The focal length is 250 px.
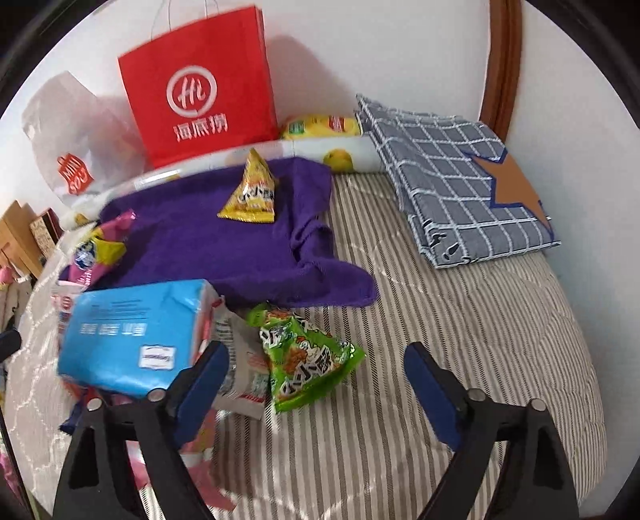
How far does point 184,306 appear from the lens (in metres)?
0.146

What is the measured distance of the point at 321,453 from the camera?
0.137m

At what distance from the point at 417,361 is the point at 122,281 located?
309mm

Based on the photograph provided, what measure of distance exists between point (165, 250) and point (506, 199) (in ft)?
1.489

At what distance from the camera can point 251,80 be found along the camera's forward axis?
0.816 feet

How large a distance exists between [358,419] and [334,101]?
1.638 feet

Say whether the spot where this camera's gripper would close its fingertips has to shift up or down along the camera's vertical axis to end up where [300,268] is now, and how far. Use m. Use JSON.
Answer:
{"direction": "up", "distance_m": 0.044}

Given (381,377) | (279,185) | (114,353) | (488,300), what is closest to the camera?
(114,353)

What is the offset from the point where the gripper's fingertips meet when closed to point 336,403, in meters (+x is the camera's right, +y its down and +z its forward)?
(0.013, 0.053, 0.031)

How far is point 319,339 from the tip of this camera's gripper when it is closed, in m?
0.021

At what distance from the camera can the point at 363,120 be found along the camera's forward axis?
0.367 metres

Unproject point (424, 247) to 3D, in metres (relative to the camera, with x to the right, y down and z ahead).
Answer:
(0.114, -0.033, 0.241)

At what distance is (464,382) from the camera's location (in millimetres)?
161

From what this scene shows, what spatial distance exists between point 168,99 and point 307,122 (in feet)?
0.790

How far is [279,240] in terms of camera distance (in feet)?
0.808

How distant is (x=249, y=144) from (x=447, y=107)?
425 millimetres

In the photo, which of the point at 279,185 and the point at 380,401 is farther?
the point at 279,185

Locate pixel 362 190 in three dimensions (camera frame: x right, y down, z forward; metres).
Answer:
(0.063, -0.122, 0.321)

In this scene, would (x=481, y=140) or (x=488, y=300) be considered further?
(x=481, y=140)

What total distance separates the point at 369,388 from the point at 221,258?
0.186 m

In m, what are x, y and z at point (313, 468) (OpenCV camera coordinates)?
(-0.002, 0.128, 0.130)

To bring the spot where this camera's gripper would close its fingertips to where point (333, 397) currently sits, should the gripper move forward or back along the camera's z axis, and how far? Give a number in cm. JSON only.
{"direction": "forward", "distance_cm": 3.4}

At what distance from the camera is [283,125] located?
0.379 m

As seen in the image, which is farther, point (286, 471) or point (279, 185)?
point (279, 185)

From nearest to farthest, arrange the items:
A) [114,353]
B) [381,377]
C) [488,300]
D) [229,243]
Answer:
[114,353]
[381,377]
[488,300]
[229,243]

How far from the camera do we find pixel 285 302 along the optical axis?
20.3cm

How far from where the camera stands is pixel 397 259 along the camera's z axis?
0.241 metres
